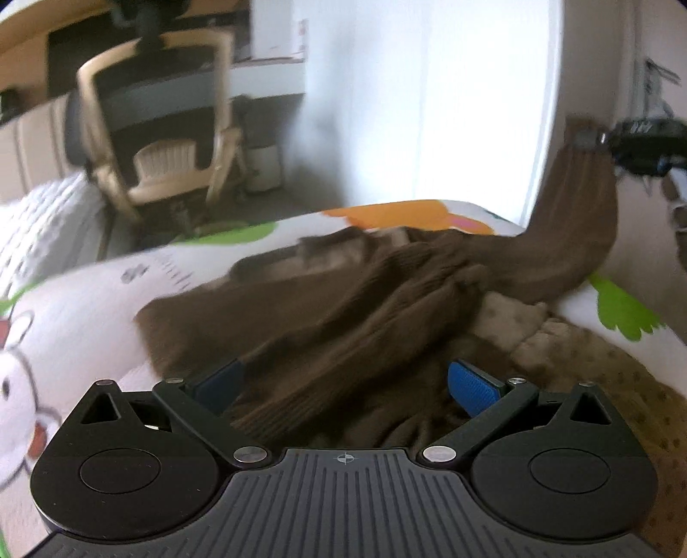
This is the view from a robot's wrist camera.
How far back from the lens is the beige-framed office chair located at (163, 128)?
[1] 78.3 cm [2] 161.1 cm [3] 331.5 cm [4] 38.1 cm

1

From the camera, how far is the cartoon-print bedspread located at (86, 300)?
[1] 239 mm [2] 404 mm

1

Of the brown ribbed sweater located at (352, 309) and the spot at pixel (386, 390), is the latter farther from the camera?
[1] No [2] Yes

1

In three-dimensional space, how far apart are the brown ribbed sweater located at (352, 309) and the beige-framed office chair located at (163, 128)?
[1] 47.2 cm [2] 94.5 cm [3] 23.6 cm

2

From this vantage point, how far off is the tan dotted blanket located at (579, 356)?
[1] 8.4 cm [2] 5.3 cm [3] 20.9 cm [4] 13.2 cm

3

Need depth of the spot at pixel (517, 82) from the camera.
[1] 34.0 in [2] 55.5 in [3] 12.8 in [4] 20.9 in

4

